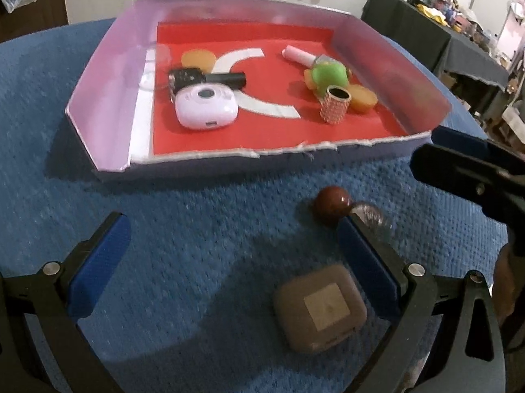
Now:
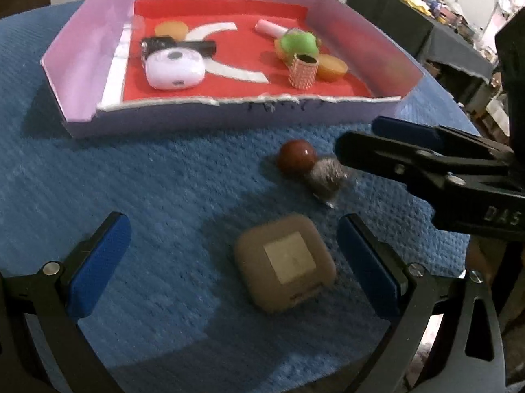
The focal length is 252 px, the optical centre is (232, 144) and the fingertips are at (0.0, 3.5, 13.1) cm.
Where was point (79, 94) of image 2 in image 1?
[107, 136]
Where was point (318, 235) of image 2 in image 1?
[352, 282]
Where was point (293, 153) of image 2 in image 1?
[330, 200]
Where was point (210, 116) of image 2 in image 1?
[247, 164]
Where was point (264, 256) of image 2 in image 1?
[302, 305]
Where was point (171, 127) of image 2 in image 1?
[206, 173]
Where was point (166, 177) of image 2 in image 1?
[204, 227]
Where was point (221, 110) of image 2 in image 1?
[260, 160]
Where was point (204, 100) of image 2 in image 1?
[244, 153]
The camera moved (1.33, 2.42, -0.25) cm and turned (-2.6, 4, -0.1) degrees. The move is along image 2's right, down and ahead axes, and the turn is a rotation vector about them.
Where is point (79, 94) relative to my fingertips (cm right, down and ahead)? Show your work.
Same point in image 1: (107, 136)
Lens distortion: too large to triangulate
Estimated depth ≈ 17.7 cm
Right of the camera ≈ -12.5 cm
Down from the camera ≈ -4.1 cm
Offset = (right, down, depth) − fingertips = (-12.5, -4.1, 17.7) − (0.0, 3.5, 13.1) = (-12.5, -7.6, 4.6) cm
Would closing now pinch that exact spot? no
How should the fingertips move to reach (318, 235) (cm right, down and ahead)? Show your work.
Same point in image 1: (352, 282)
Lens distortion: too large to triangulate
Estimated depth ≈ 12.7 cm
Right of the camera ≈ 4.7 cm
Down from the camera ≈ 5.0 cm
Offset = (right, down, depth) − fingertips = (4.7, 5.0, 12.7) − (0.0, 3.5, 13.1) = (4.7, 1.5, -0.4) cm
Would closing now pinch that exact spot? maybe
